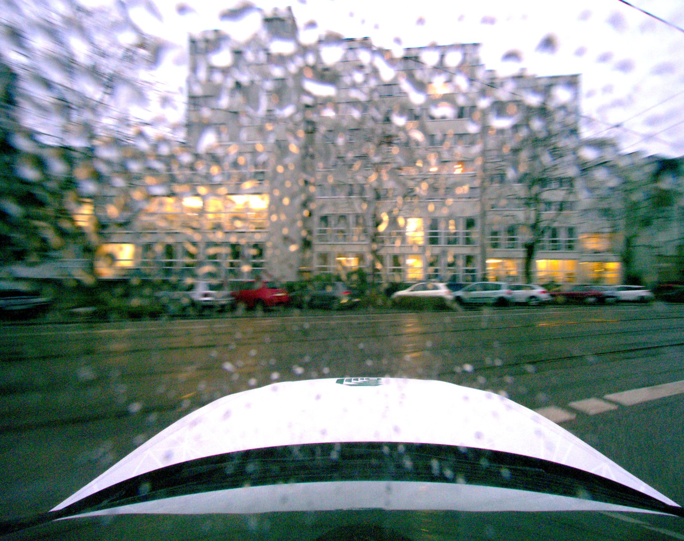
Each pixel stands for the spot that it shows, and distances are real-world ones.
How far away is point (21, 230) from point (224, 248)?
9985 millimetres

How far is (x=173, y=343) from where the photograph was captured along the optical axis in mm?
6264

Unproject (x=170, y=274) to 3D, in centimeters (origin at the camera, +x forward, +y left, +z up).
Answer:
(2075, 1228, -28)

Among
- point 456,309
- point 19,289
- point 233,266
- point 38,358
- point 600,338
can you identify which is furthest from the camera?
point 233,266

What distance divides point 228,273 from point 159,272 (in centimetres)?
568

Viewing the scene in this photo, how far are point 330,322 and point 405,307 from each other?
6.43 m

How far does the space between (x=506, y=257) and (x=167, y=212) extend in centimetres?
3315

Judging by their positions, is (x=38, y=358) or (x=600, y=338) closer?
(x=38, y=358)

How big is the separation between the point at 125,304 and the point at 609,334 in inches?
650

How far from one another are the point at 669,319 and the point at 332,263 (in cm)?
2236

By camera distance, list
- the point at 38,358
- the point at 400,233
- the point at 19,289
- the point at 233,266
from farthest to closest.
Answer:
the point at 400,233 → the point at 233,266 → the point at 19,289 → the point at 38,358

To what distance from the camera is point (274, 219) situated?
21.8m

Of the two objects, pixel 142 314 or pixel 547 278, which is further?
pixel 547 278

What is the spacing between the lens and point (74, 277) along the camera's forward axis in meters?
23.9

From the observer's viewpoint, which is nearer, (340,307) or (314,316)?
(314,316)

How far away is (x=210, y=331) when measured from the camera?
773 centimetres

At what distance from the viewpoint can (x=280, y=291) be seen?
1393 cm

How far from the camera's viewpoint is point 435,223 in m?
31.7

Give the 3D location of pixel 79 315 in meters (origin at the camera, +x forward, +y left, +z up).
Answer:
(10.74, 9.58, -1.61)

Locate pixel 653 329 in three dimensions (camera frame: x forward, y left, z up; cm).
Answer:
(849, -1001, -185)

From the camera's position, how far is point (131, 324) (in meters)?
9.01

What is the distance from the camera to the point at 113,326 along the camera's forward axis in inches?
350

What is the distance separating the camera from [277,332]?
296 inches
